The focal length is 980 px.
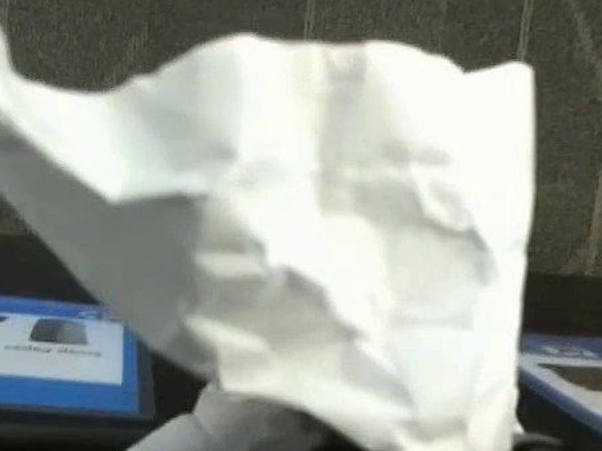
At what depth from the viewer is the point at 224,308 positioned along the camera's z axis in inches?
5.04

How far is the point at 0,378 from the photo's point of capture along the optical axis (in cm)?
39.6

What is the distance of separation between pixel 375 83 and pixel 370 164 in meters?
0.010

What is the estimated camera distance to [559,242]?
108.8cm

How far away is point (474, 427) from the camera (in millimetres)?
128

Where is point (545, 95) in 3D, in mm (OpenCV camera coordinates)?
(251, -135, 1070)

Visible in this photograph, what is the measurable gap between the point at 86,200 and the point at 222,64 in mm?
25

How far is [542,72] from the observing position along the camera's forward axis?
106.7 cm

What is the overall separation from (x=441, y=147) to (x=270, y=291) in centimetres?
2.9

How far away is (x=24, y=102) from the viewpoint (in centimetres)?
12.2

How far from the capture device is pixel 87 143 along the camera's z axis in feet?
0.409

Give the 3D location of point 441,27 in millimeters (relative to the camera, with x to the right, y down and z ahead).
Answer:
(140, -202, 1043)

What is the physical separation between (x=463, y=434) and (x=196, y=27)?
0.907m

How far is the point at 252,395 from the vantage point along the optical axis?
12.8cm

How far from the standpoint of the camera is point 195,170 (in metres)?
0.125

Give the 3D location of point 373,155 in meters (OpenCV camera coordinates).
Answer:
(0.009, -0.009, 0.129)
